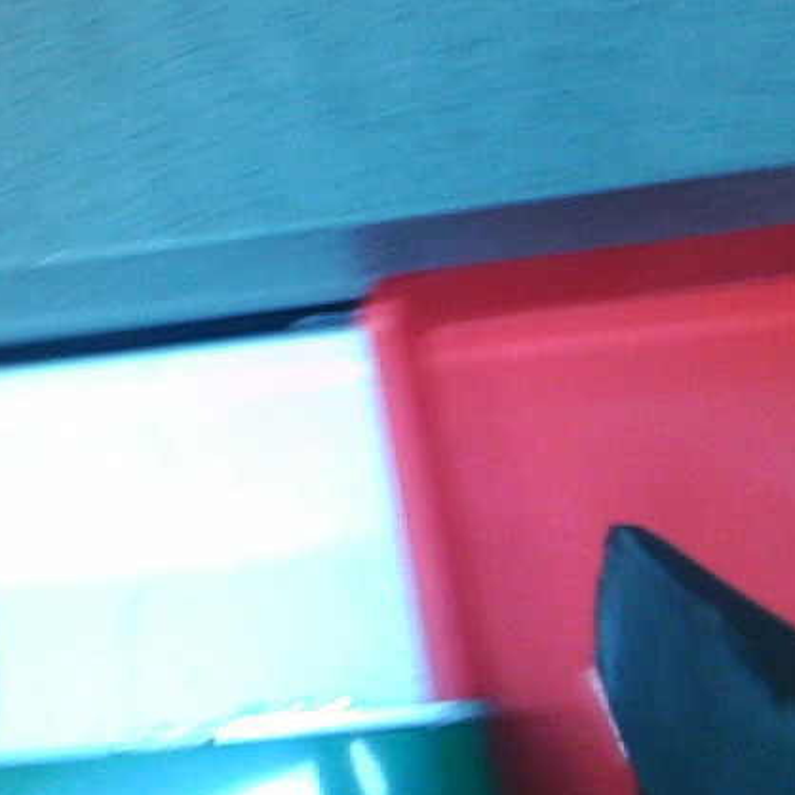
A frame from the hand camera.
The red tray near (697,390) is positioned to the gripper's right.
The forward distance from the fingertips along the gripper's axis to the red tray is 25 cm.
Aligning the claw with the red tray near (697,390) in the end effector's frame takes 16 cm to the right and 8 cm down.
